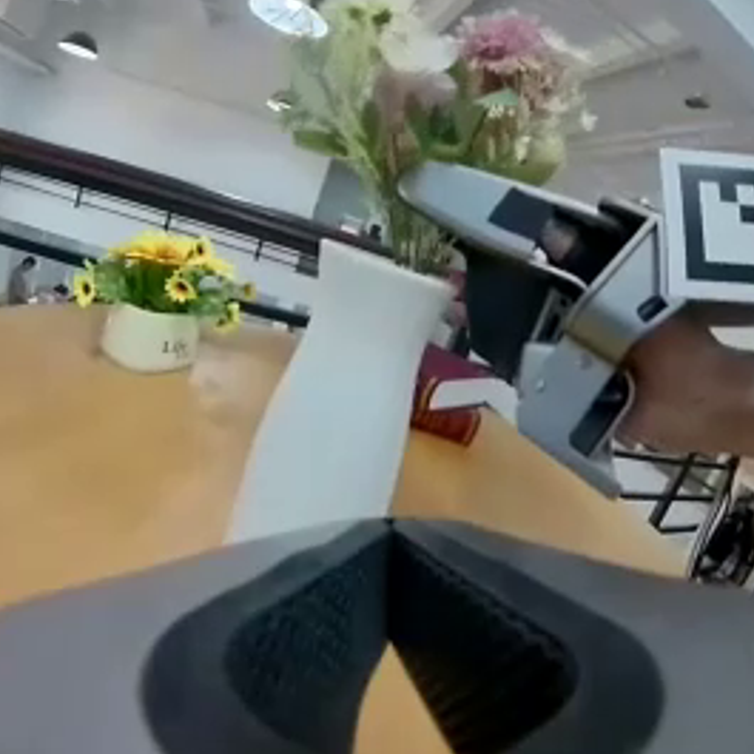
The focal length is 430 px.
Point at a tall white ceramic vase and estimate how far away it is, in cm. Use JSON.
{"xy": [320, 399], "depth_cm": 21.5}
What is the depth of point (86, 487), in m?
0.271
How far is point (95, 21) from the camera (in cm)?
408.2
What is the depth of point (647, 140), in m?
4.132
